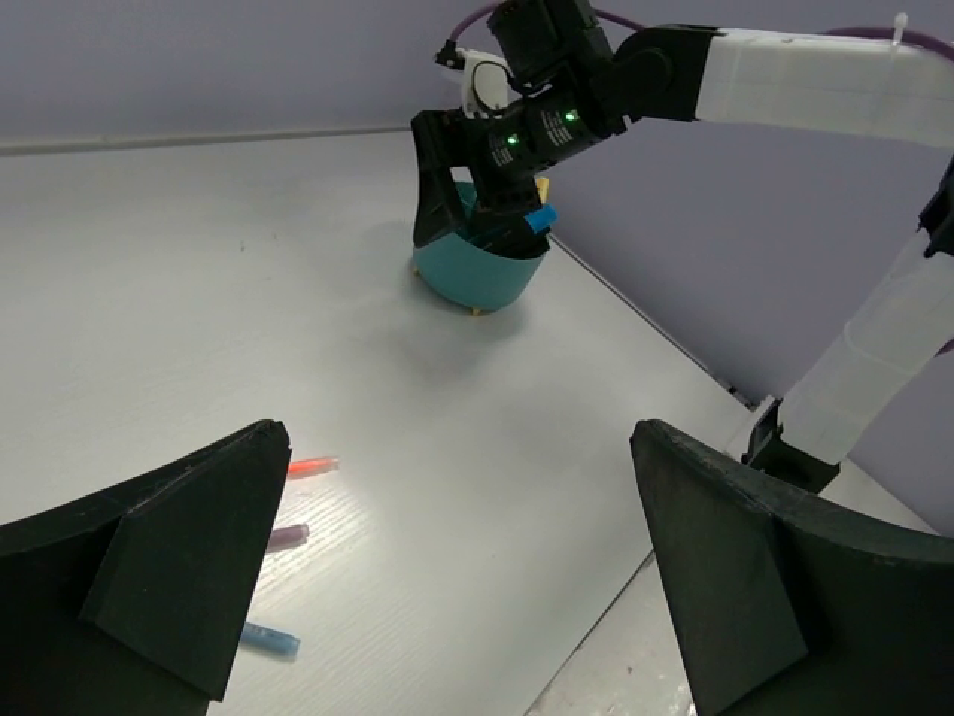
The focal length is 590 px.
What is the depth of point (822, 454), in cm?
49.7
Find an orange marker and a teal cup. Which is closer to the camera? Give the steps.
Orange marker: at (306, 469), depth ≈ 46.7 cm
Teal cup: at (479, 279), depth ≈ 64.5 cm
Comparison: 46.7 < 64.5
Closer: orange marker
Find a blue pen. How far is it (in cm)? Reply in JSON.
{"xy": [260, 637], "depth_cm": 36.8}
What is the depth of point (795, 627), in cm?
7.4
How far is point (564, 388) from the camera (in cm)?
66.7
